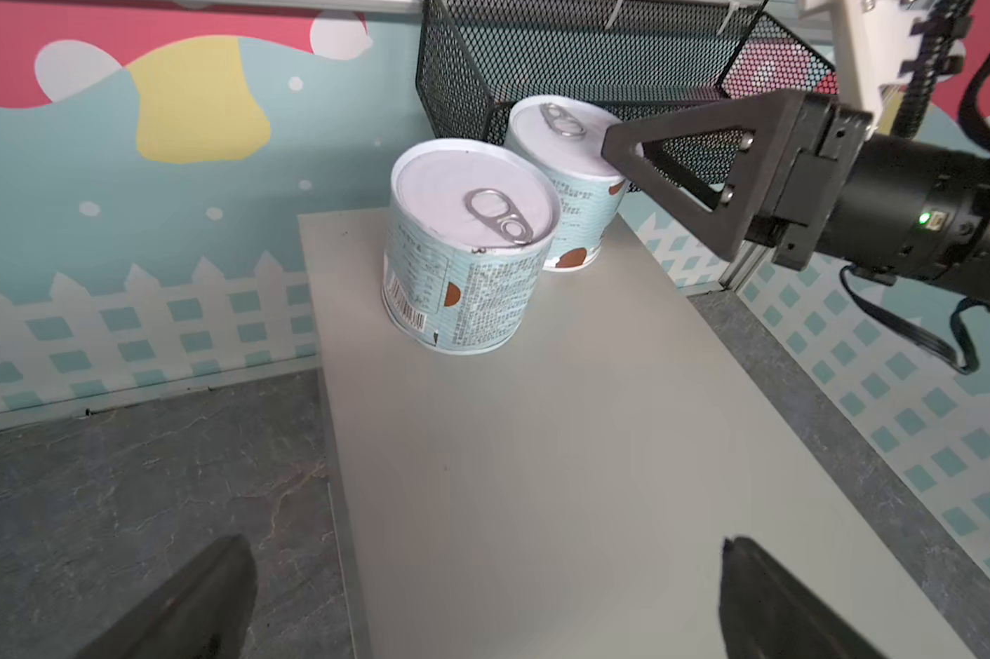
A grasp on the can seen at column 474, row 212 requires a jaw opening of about 6.7 centimeters.
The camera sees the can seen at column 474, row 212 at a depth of 19.4 centimeters.
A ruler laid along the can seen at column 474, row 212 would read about 9.3 centimeters.
